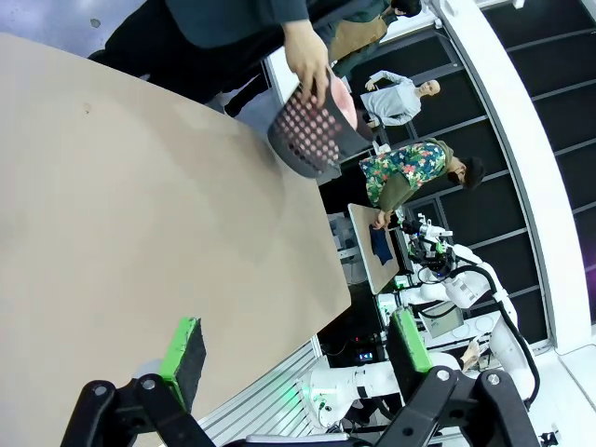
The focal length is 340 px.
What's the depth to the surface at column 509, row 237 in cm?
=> 418
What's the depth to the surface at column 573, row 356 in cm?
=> 324
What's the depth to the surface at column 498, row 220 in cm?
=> 426
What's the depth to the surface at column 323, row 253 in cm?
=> 111
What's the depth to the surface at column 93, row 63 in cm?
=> 44
